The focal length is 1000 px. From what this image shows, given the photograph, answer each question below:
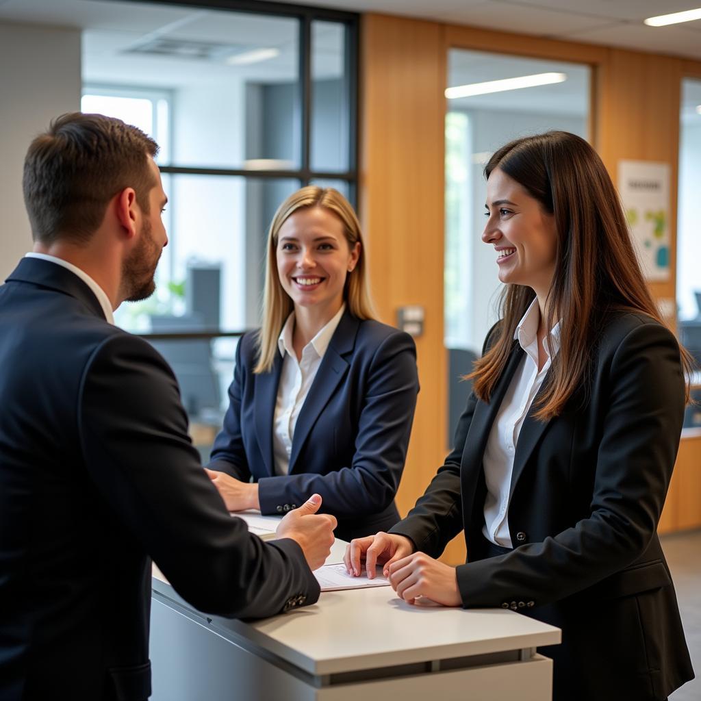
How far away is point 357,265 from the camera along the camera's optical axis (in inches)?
121

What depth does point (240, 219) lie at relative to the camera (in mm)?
8430

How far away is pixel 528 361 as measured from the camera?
2217mm

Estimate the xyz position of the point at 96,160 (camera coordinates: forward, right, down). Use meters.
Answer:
(1.61, -0.41, -0.31)

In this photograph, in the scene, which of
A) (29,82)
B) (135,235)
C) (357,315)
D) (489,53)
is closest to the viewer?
(135,235)

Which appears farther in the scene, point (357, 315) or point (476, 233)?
point (476, 233)

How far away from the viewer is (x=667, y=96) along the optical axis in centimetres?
649

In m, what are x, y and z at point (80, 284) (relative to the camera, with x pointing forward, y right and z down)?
(1.61, -0.43, -0.11)

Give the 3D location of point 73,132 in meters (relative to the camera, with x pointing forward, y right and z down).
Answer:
(1.62, -0.45, -0.35)

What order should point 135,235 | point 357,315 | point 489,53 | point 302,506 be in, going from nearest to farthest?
1. point 135,235
2. point 302,506
3. point 357,315
4. point 489,53

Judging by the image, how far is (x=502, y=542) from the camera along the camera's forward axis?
208 cm

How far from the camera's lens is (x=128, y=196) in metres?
1.64

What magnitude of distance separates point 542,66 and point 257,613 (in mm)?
5262

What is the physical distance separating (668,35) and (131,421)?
5197 millimetres

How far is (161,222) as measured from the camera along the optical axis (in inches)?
68.4

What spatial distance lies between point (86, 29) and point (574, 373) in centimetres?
374

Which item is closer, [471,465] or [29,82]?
[471,465]

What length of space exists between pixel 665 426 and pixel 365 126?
12.4 ft

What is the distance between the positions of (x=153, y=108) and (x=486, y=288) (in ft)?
16.6

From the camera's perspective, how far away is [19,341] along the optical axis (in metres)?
1.51

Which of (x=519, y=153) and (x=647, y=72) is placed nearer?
(x=519, y=153)

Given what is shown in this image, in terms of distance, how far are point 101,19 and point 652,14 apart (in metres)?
2.82

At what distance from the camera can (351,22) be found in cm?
533
